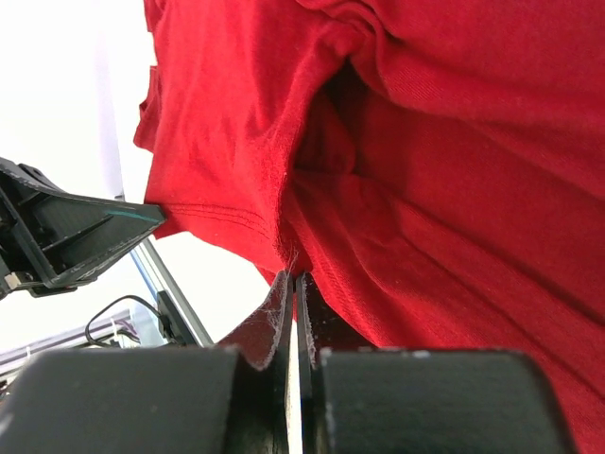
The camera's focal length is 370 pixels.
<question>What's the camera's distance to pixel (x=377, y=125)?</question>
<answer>14.7 centimetres</answer>
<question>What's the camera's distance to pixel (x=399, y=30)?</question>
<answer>12.5 centimetres</answer>
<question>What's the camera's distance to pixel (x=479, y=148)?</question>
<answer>11.7 centimetres</answer>
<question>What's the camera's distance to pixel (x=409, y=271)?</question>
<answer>14.7 centimetres</answer>
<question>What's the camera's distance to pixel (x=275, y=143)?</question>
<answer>14.6 centimetres</answer>
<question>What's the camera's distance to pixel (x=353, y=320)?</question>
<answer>17.2 centimetres</answer>
